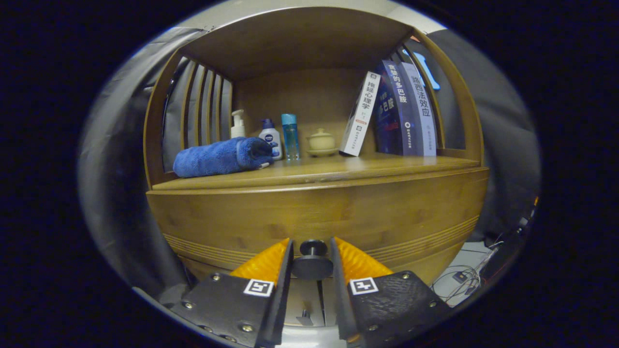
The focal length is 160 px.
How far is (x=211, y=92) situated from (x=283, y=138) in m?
0.29

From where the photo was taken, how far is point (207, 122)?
0.32m

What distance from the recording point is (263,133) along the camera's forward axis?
0.41 m

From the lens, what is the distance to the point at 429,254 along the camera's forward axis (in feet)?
0.47

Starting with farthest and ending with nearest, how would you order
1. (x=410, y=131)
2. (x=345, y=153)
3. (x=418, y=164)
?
(x=345, y=153), (x=410, y=131), (x=418, y=164)

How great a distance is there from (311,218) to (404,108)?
301 mm

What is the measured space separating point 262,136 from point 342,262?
0.42m

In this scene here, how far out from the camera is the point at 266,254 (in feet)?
0.35

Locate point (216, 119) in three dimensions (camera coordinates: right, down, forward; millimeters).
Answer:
(-277, -204, 365)

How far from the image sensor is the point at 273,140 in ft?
1.38

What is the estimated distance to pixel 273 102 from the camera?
461mm

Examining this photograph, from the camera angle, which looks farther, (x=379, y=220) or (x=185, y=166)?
(x=185, y=166)

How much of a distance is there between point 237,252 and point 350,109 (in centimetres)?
51.9

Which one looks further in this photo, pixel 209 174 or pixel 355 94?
pixel 355 94

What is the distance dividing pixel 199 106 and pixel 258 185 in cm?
33.8

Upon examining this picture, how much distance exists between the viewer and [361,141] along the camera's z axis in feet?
1.05

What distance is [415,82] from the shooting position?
0.21 m

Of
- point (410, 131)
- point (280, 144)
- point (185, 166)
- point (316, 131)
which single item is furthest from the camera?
point (316, 131)

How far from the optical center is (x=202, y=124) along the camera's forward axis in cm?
30.4

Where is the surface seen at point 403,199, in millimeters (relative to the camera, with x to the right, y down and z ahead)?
(87, 21, 134)

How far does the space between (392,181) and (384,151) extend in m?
0.29

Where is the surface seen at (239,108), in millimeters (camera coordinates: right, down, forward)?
(-262, -295, 466)
